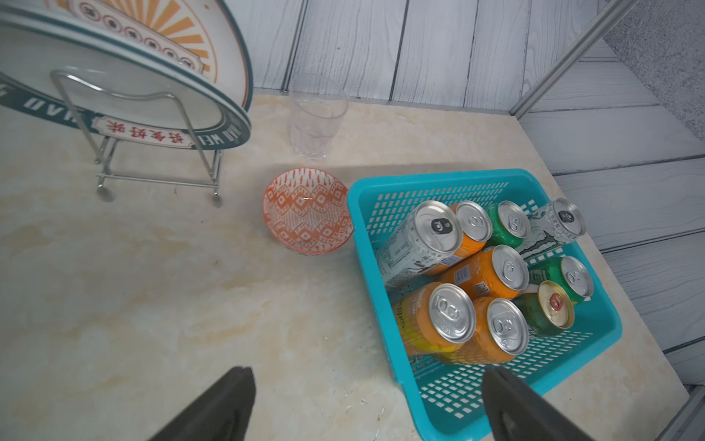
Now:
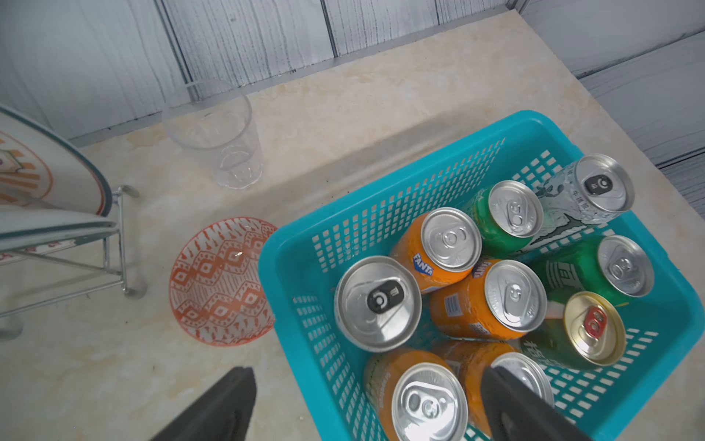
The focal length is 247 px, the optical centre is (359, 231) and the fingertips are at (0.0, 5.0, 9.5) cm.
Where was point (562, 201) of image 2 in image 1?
[543, 221]
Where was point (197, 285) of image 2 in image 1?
[274, 208]
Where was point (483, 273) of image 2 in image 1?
[490, 250]
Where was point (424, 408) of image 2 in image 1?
[449, 311]
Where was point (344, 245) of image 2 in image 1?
[397, 211]
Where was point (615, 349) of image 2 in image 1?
[567, 323]
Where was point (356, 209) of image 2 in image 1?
[413, 187]
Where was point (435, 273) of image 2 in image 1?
[462, 239]
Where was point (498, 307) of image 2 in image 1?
[499, 271]
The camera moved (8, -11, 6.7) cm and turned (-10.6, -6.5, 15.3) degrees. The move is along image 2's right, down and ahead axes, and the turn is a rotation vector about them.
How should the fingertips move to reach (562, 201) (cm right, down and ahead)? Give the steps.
In image 1: (543, 221)
Lens distortion: small
Without the rotation = (543, 221) rotated by (10.6, 6.5, -15.3) degrees = (583, 111)
Disparity in y = 111 − 201 = -90 px
Pixels from centre = 111 − 231 = -120 px
Depth = (focal length × move down − pixels from centre × move ahead) ÷ disparity = (247 × (-11) − (-120) × 6.7) ÷ (-90) = (-2717 − (-804)) ÷ (-90) = -1913 ÷ (-90) = 21.3 cm
Right of the camera = (x − centre x) × depth ÷ focal length = (562 − 359) × 21.3 ÷ 247 = 17.5 cm
Down from the camera = (y − centre y) × depth ÷ focal length = (201 − 231) × 21.3 ÷ 247 = -2.6 cm
Offset = (right, down, depth) − fingertips = (17.5, -2.6, 21.3) − (0.0, 5.0, 9.5) = (17.5, -7.6, 11.8) cm
Between the fingers? no
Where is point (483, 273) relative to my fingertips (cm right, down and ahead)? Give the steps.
In image 1: (490, 250)
Lens distortion: small
Without the rotation = (490, 250) rotated by (10.6, 6.5, -15.3) degrees = (525, 162)
Disparity in y = 162 − 273 = -111 px
Pixels from centre = 162 − 231 = -69 px
Depth = (focal length × move down − pixels from centre × move ahead) ÷ disparity = (247 × (-11) − (-69) × 6.7) ÷ (-111) = (-2717 − (-462.3)) ÷ (-111) = -2254.7 ÷ (-111) = 20.3 cm
Right of the camera ≈ 10.1 cm
Down from the camera ≈ 3.3 cm
Offset = (right, down, depth) − fingertips = (10.1, 3.3, 20.3) − (0.0, 5.0, 9.5) = (10.1, -1.7, 10.8) cm
Between the fingers? no
